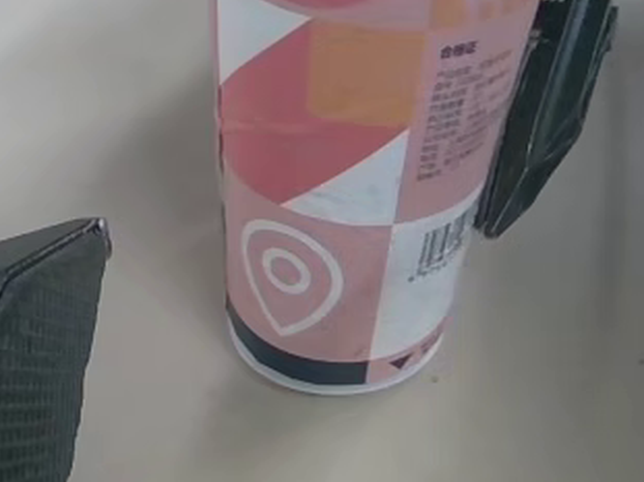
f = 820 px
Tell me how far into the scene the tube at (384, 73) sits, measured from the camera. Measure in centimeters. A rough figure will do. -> 13 cm
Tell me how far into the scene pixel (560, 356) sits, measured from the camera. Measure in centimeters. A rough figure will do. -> 21 cm
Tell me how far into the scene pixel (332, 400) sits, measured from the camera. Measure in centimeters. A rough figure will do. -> 20 cm
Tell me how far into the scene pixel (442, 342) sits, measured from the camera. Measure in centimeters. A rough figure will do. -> 21 cm
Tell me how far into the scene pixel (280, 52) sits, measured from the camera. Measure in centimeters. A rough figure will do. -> 13 cm
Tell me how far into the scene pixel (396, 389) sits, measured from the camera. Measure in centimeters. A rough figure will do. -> 20 cm
